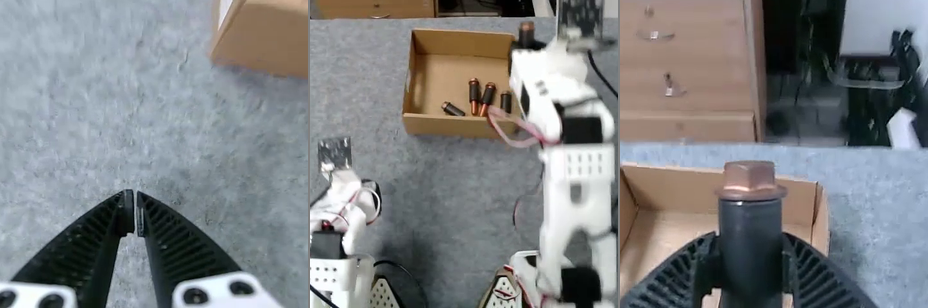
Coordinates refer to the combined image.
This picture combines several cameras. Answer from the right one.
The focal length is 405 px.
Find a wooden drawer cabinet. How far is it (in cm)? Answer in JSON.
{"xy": [656, 47], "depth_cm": 100.2}
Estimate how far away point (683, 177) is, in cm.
37.6
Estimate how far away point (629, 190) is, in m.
0.391
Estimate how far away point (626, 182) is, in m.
0.386
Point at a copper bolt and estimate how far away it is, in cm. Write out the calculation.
Location: (750, 179)
Edge pixels: (722, 180), (775, 180)
Apparent size = 775 - 722 = 53 px
Physical size ≈ 1.6 cm
Depth = focal length · physical size / apparent size = 405 · 1.6 / 53 = 12.2 cm
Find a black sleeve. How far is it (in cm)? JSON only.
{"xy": [750, 229], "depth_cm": 11.8}
